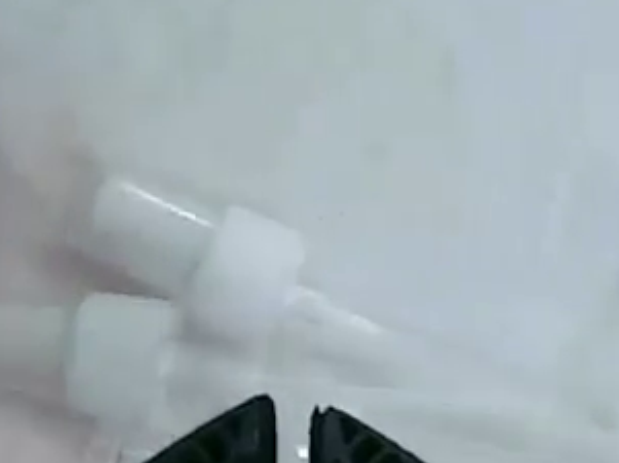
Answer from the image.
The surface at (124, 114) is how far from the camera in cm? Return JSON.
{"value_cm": 18.9}
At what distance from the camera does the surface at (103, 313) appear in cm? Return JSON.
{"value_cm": 17.7}
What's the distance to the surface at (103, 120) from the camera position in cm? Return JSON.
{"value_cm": 18.8}
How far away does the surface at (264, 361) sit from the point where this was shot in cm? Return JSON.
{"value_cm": 18.4}
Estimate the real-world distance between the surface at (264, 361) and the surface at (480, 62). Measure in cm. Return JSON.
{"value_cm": 7.5}
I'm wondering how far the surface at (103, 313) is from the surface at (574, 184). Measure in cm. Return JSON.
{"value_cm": 9.8}
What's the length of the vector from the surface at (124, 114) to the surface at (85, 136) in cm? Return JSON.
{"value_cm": 0.9}
